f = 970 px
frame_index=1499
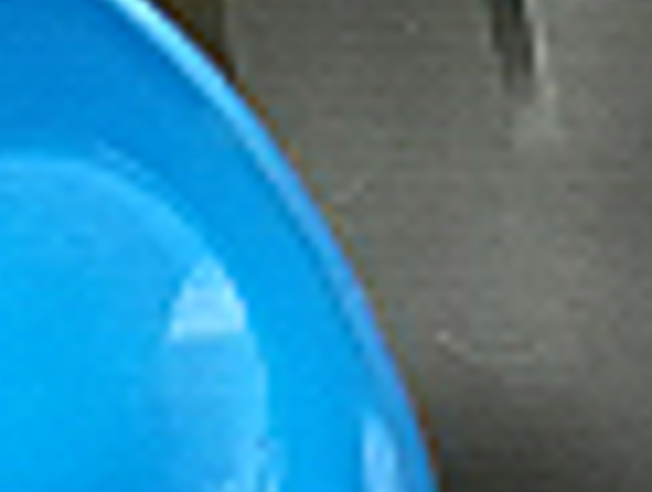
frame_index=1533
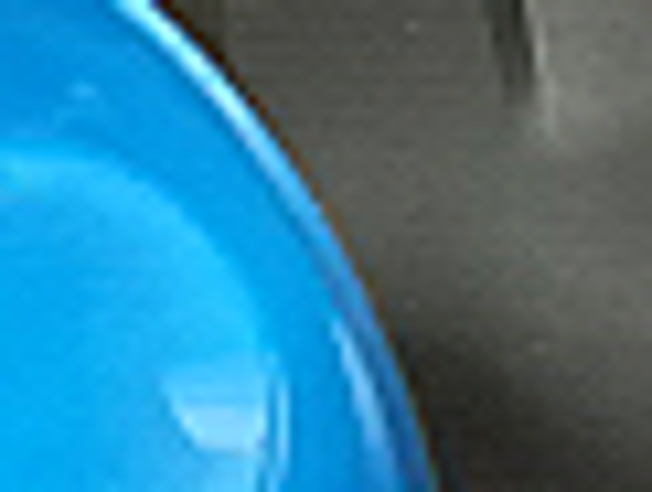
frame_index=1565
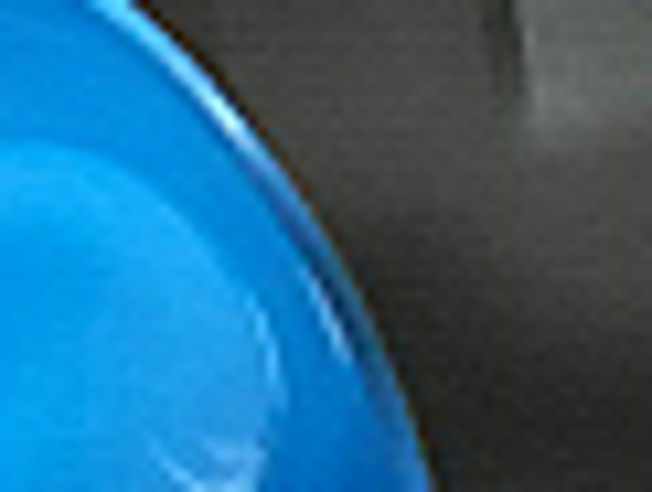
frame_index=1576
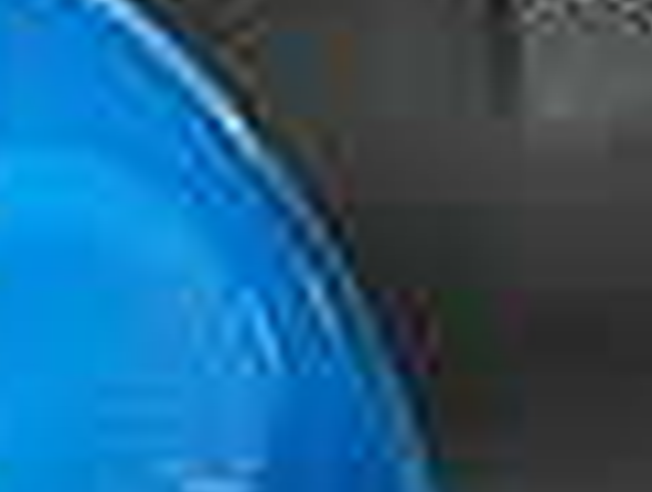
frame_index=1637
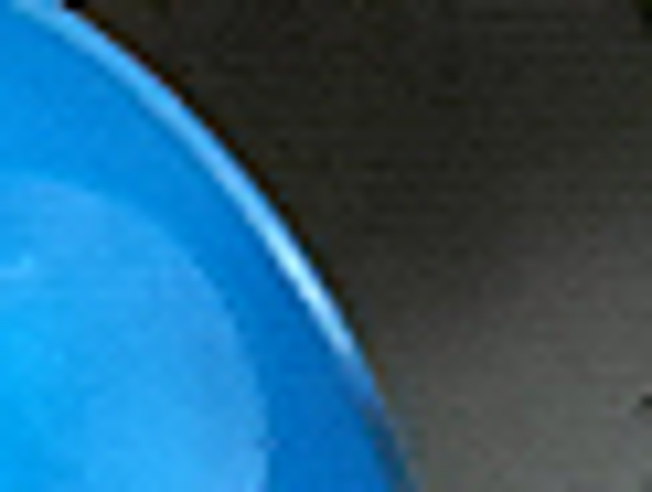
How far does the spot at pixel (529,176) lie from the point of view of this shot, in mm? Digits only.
441
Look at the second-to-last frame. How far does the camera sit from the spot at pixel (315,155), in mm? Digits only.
445
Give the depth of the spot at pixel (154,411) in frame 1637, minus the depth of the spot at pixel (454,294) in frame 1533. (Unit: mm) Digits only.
-260
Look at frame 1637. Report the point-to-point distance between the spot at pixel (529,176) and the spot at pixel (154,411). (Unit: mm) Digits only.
305
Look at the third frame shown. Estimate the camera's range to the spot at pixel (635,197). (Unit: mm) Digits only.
411
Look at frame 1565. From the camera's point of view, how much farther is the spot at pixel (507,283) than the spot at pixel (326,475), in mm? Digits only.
271
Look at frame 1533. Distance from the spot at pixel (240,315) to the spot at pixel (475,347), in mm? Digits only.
259
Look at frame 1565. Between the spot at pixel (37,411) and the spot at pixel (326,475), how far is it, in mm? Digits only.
63
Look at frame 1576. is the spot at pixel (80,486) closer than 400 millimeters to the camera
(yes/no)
yes
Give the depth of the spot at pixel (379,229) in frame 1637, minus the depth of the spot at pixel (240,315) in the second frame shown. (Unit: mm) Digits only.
288
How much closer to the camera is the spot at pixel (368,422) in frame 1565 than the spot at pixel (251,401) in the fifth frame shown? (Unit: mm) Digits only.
37
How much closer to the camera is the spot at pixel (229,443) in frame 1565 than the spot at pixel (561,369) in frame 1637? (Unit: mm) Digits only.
266
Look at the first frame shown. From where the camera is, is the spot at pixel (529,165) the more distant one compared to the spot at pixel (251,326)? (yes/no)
yes
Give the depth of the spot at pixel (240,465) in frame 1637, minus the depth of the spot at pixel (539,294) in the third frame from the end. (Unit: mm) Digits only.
-252
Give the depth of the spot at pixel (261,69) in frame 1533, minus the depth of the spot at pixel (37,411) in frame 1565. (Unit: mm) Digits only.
287
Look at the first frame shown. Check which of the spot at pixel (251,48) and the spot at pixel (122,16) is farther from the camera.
spot at pixel (251,48)
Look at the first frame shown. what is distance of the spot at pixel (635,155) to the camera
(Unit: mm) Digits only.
417
